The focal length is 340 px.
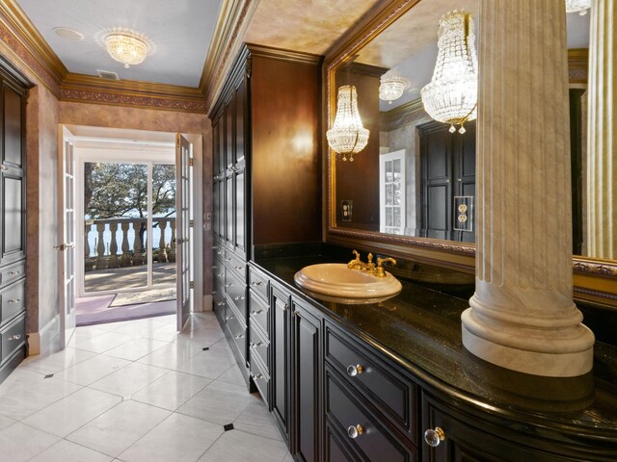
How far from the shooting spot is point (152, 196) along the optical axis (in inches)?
217

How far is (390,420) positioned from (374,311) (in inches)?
15.4

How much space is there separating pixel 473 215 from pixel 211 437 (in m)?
1.84

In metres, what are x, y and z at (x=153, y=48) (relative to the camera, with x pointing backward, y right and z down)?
(-3.04, -1.37, -1.62)

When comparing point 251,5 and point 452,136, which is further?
point 251,5

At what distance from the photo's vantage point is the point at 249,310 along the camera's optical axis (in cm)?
241

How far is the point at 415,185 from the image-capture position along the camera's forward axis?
1661 mm

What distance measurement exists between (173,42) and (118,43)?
0.43 m

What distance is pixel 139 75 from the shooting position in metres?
3.67

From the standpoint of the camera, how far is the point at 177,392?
2.44m

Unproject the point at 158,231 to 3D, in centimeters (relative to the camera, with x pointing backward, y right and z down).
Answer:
(-620, -271, 1)

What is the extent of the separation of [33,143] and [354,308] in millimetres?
3306

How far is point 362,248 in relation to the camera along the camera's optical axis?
208cm

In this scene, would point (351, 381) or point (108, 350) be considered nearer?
point (351, 381)

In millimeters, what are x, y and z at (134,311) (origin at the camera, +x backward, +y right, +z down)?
(-4355, -2206, 1021)

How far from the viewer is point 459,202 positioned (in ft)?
4.60

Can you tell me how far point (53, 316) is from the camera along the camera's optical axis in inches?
136

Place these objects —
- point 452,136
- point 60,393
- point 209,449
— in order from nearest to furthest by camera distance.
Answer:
1. point 452,136
2. point 209,449
3. point 60,393

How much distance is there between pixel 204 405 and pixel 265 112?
6.67 ft

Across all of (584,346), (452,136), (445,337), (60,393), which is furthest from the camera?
(60,393)

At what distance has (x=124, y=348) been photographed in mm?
3189

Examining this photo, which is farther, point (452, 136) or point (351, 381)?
point (452, 136)

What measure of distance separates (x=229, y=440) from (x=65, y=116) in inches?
146
